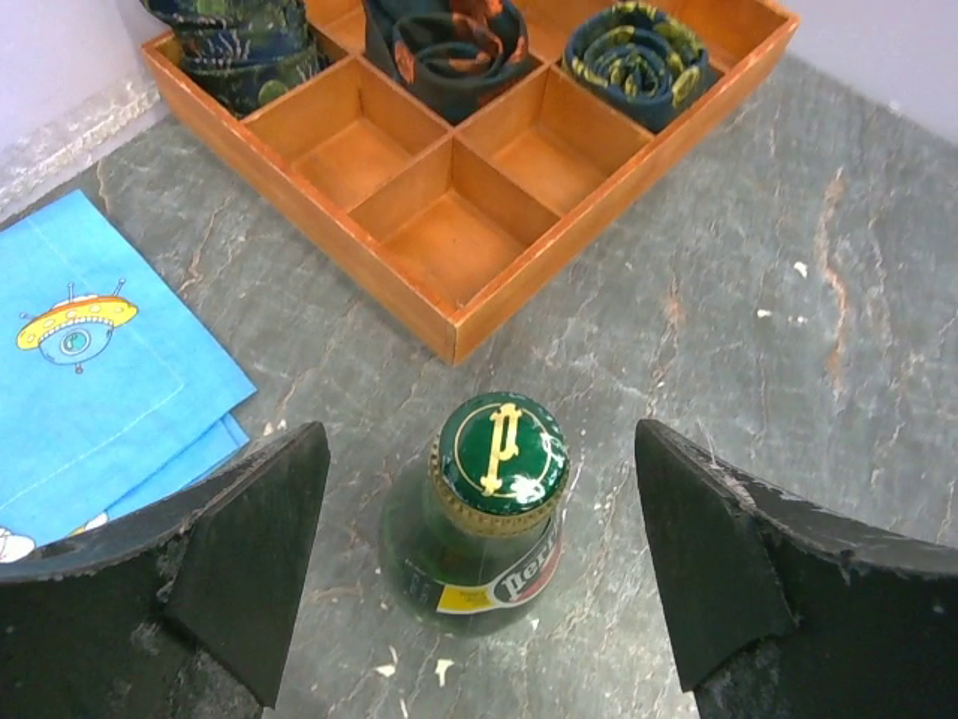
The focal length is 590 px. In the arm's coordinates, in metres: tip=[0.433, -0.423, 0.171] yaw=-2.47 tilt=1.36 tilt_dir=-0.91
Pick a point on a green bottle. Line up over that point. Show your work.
Green bottle: at (470, 528)
Spot straight below the gripper: (478, 433)
Gap right in the image ~ -0.002 m
Gap up in the image ~ -0.029 m
Image right, in the arm's axes = (cos(yaw), sin(yaw)) = (cos(-2.47), sin(-2.47)) = (-0.783, -0.622)
Image up, in the arm's axes = (-sin(yaw), cos(yaw)) = (0.622, -0.783)
Move = gap right * image right + gap up * image up = -0.002 * (-0.783, -0.622) + (-0.029) * (0.622, -0.783) = (-0.016, 0.024) m
New position = tip + move = (0.433, -0.423) + (-0.016, 0.024) = (0.417, -0.399) m
Distance to move = sqrt((-0.016)**2 + 0.024**2) = 0.029 m
Lined up before moving (within 0.02 m)? 0.029 >= 0.02, so no
